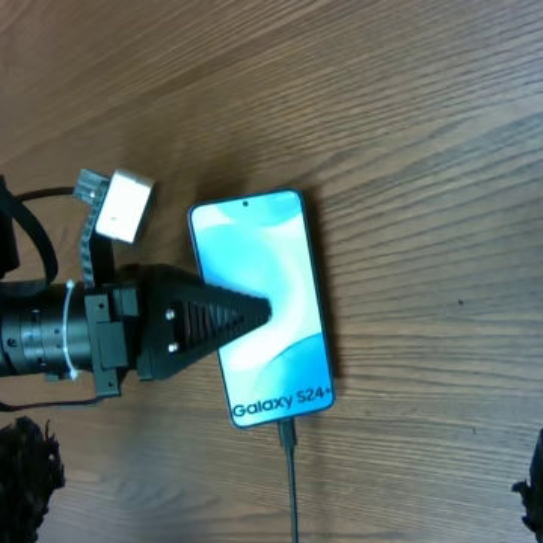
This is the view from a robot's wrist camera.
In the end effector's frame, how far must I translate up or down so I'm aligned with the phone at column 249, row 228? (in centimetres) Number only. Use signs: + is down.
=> 4.2
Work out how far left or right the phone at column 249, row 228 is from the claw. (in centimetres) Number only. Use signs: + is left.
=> 3.4
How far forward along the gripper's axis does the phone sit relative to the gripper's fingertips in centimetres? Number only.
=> 24.2
